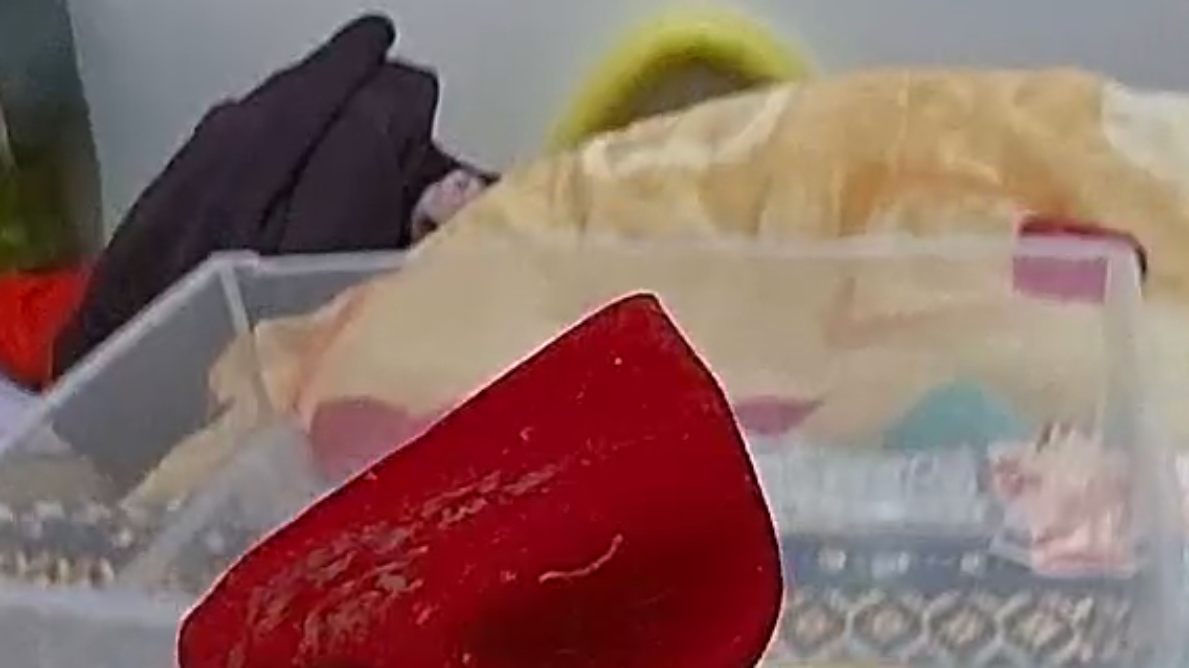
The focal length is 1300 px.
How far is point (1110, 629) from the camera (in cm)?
27.3
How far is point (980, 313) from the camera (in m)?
0.304
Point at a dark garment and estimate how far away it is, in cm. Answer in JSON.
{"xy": [306, 166], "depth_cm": 99.1}
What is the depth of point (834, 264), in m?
0.312
